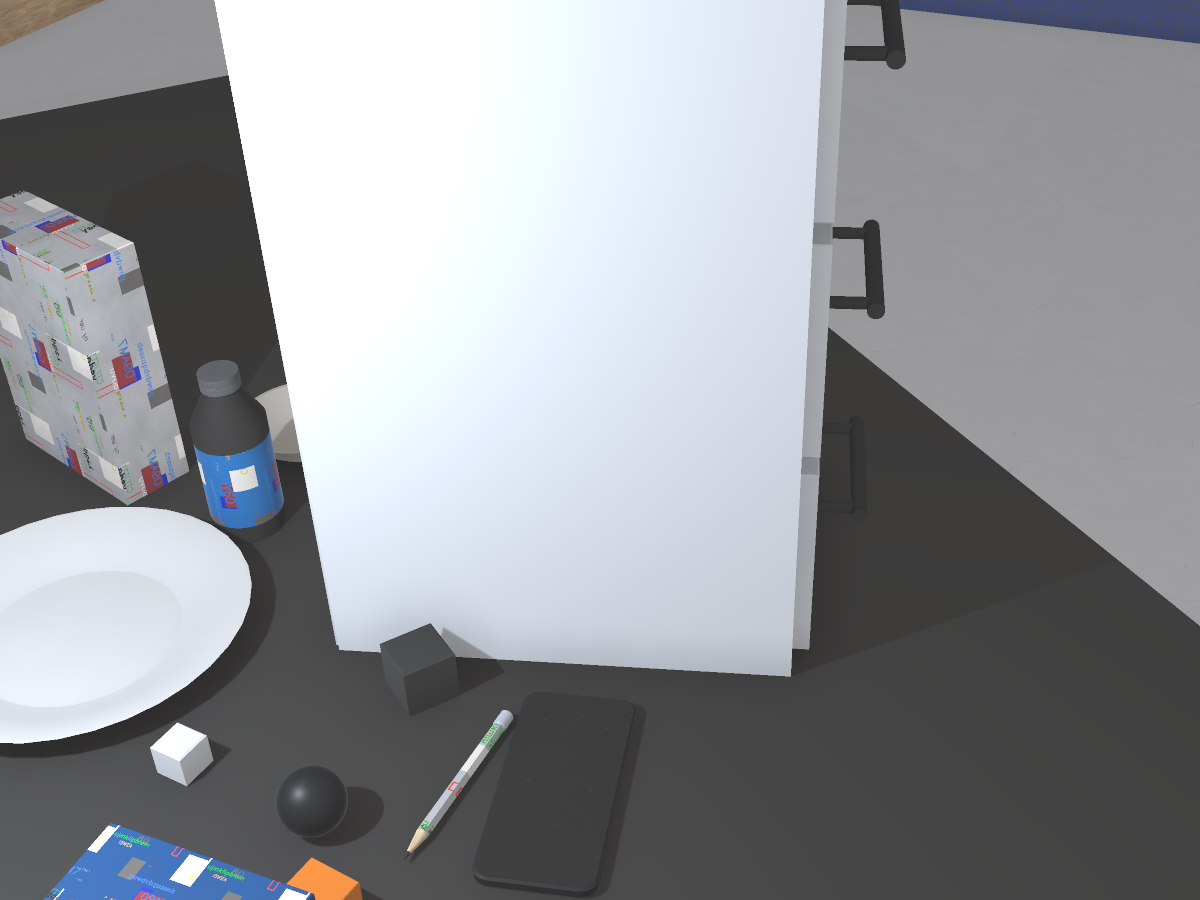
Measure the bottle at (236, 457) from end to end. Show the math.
True size ≈ 14.5 cm
Opposite edges: (214, 361), (255, 541)
Size in pixels = √((255 - 214)² + (541 - 361)²) = 185 px
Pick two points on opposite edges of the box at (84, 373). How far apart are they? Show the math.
True size ≈ 23.9 cm
Opposite edges: (42, 199), (115, 496)
Size in pixels = √((115 - 42)² + (496 - 199)²) = 306 px
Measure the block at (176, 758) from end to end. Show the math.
True size ≈ 3.6 cm
Opposite edges: (162, 773), (202, 733)
Size in pixels = √((202 - 162)² + (773 - 733)²) = 57 px
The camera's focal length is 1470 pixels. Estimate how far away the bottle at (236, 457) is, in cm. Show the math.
Depth = focal length × true size / size in pixels = 1470 × 14.5 / 185 = 115.2 cm
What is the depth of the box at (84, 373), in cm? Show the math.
Depth = focal length × true size / size in pixels = 1470 × 23.9 / 306 = 114.8 cm
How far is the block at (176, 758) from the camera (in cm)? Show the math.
Depth = focal length × true size / size in pixels = 1470 × 3.6 / 57 = 92.8 cm
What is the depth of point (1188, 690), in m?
0.963
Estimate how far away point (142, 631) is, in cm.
104.3
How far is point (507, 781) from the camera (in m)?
0.910
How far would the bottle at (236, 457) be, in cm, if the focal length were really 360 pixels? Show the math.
Depth = focal length × true size / size in pixels = 360 × 14.5 / 185 = 28.2 cm
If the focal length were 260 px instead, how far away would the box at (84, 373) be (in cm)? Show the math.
Depth = focal length × true size / size in pixels = 260 × 23.9 / 306 = 20.3 cm
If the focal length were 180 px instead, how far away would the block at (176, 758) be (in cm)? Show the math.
Depth = focal length × true size / size in pixels = 180 × 3.6 / 57 = 11.4 cm
